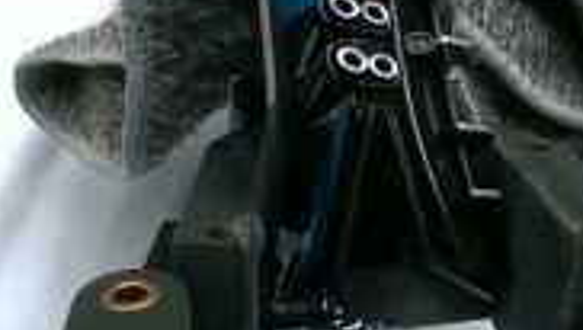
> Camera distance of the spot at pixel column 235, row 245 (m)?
0.075
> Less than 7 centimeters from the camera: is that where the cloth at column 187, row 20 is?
no
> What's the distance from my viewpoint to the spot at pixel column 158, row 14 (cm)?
13.4
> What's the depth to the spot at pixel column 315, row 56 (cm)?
9.9
